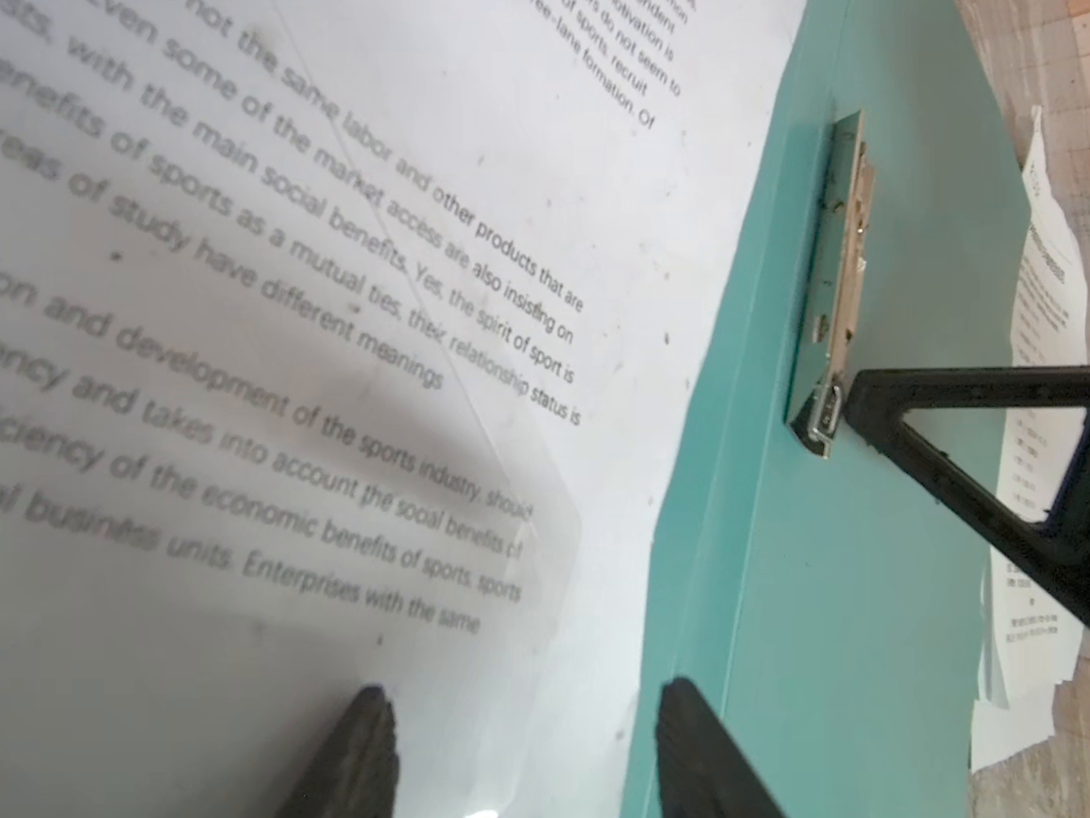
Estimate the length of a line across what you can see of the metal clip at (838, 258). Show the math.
True size ≈ 9.6 cm
Edges: (809, 450), (861, 114)
Size in pixels = √((861 − 809)² + (450 − 114)²) = 340 px
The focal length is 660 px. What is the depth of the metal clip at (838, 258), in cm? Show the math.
Distance from the camera = focal length × true size / size in pixels = 660 × 9.6 / 340 = 18.6 cm
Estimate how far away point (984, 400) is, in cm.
18.5
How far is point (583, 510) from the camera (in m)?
0.126
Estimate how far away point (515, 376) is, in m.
0.116
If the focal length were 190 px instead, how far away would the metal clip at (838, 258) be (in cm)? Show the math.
Distance from the camera = focal length × true size / size in pixels = 190 × 9.6 / 340 = 5.4 cm
